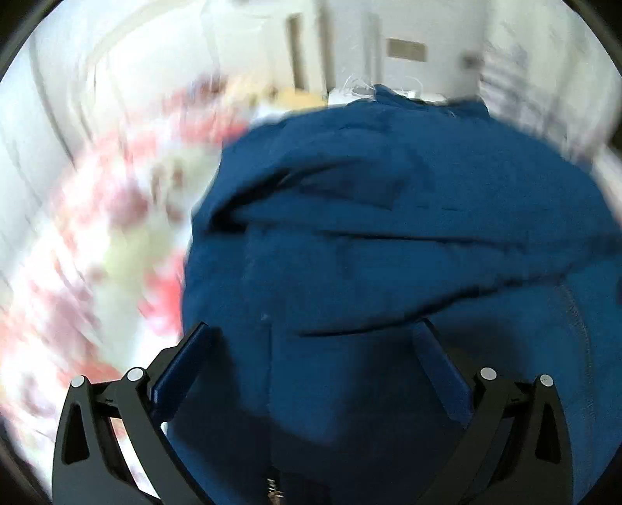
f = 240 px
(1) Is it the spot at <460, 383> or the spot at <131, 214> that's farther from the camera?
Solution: The spot at <131, 214>.
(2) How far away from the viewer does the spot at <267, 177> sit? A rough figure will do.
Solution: ~132 millimeters.
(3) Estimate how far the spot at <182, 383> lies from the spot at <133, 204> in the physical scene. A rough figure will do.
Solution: ~200 millimeters.
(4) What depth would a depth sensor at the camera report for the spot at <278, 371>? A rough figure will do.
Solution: ~98 millimeters.
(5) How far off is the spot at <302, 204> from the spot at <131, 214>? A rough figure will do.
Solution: ~176 millimeters.
